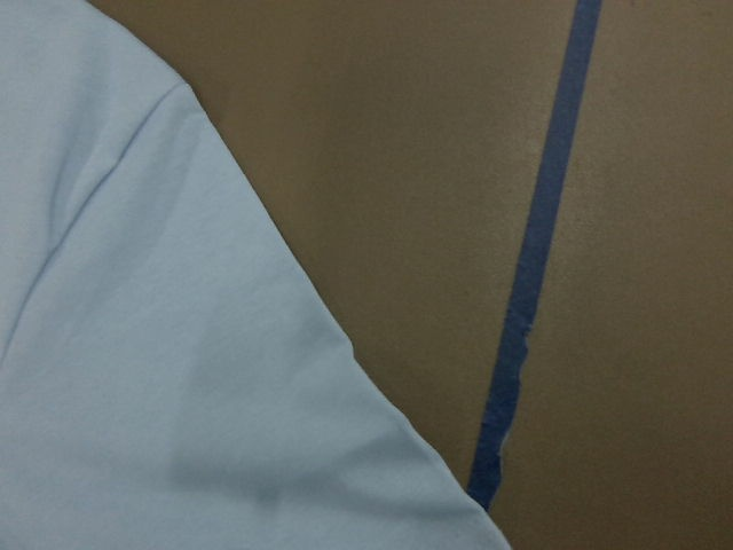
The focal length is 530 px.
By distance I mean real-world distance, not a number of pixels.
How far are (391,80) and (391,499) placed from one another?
0.532 ft

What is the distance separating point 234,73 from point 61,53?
0.082 metres

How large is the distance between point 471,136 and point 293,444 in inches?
5.31

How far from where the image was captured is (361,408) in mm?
185

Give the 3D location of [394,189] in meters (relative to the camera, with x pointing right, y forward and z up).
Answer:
(0.010, 0.207, 0.033)

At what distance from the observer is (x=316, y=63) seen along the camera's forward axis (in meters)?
0.227

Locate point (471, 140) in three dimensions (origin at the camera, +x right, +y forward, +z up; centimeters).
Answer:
(4.1, 21.1, 5.3)

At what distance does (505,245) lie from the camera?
198 millimetres

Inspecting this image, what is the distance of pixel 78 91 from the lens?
0.757 feet

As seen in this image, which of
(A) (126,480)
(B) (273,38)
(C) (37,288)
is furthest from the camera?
(B) (273,38)

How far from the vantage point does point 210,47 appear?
0.233m

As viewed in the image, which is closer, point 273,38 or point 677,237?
point 677,237

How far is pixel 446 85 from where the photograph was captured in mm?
219

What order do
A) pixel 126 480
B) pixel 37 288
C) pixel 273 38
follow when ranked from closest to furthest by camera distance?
pixel 126 480, pixel 37 288, pixel 273 38

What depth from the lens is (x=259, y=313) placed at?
7.78 inches

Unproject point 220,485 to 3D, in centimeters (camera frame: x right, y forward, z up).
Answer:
(-5.0, 18.1, -7.3)

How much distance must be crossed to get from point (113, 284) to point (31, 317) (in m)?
0.033

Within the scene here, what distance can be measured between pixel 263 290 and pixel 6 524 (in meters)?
0.119

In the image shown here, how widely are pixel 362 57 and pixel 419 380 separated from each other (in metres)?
0.137

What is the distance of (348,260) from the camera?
0.201m

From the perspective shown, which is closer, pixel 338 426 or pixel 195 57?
pixel 338 426

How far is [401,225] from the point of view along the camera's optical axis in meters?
0.203
